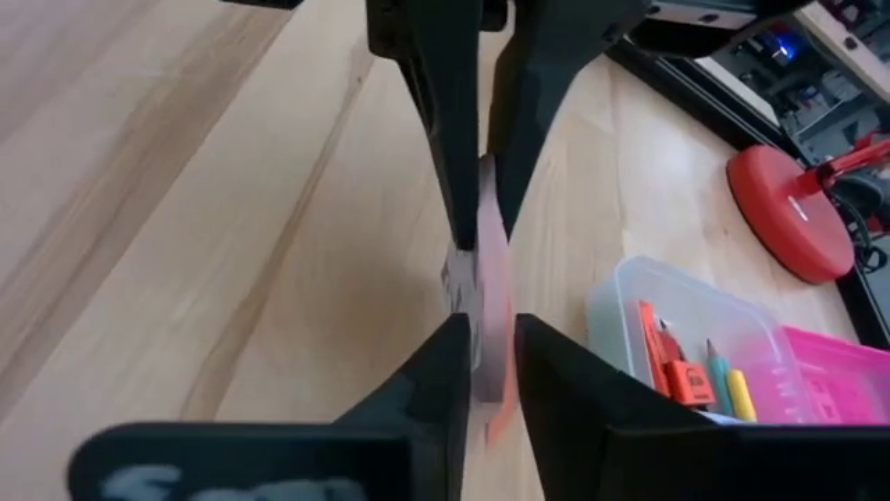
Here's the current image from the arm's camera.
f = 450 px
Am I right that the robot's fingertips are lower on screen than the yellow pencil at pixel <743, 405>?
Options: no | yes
no
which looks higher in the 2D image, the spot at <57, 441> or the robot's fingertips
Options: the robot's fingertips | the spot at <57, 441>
the robot's fingertips
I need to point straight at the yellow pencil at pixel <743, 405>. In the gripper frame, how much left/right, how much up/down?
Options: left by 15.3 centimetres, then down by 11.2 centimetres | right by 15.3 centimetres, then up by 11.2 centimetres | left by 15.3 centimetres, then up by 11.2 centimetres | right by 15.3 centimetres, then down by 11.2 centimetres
right by 15.3 centimetres, then down by 11.2 centimetres
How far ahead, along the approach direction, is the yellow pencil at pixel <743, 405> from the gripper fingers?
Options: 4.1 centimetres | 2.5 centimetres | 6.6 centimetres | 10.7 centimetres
10.7 centimetres
